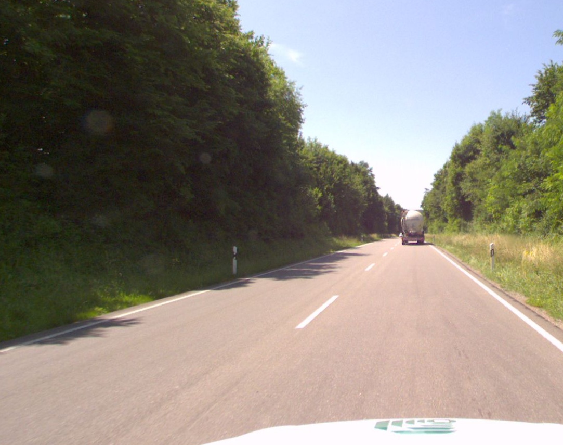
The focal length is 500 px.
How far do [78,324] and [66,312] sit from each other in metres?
1.74

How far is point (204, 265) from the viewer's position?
23.9 meters

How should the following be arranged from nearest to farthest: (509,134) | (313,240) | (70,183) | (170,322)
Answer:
(170,322), (70,183), (509,134), (313,240)

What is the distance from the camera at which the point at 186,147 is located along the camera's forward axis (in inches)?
954

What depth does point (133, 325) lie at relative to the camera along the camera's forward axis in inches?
375

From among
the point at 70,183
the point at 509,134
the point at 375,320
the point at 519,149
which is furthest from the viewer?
the point at 509,134

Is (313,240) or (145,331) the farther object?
(313,240)

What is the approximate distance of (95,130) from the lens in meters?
20.6

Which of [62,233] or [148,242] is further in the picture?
[148,242]

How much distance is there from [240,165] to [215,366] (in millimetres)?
25439

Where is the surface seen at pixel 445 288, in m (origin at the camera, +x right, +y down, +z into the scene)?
(4.29, 1.70, 12.48)

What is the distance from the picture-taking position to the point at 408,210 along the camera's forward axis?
53.0 metres

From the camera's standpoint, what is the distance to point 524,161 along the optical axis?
25.8 meters

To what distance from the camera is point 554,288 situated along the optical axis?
10637mm

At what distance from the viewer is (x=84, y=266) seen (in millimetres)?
18001

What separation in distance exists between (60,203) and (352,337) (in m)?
15.0

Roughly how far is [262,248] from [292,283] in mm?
18431

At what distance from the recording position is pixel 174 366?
636 centimetres

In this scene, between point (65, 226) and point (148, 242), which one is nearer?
point (65, 226)

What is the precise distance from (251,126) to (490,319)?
22.8 metres

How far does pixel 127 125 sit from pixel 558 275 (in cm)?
1650

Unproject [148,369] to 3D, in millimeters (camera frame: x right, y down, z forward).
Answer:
(-1395, 1645, 6263)

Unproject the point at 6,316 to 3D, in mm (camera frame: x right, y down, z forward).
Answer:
(-4749, 1696, 10723)
